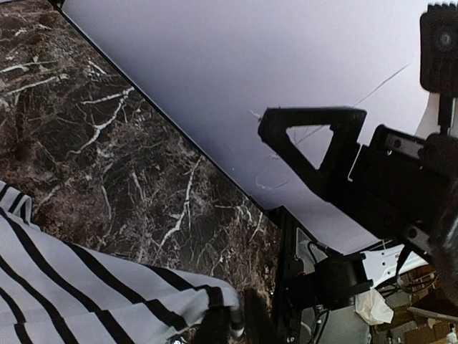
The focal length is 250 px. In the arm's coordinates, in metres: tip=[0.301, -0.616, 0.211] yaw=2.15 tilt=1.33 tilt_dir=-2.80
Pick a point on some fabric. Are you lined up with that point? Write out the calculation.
Fabric: at (67, 293)
Going straight down, the gripper lands at: (100, 327)
Error right in the picture ~ -0.045 m
Error up in the picture ~ 0.013 m
Picture right, in the arm's axes = (cos(yaw), sin(yaw)) = (cos(2.15), sin(2.15)) = (-0.547, 0.837)
Picture up, in the arm's axes = (-sin(yaw), cos(yaw)) = (-0.837, -0.547)
Move = error right * picture right + error up * picture up = -0.045 * (-0.547, 0.837) + 0.013 * (-0.837, -0.547) = (0.014, -0.045) m
New position = tip + move = (0.301, -0.616) + (0.014, -0.045) = (0.315, -0.661) m
Distance to move = sqrt(0.014**2 + (-0.045)**2) = 0.047 m
Lined up (within 0.02 m)? 0.047 >= 0.02, so no
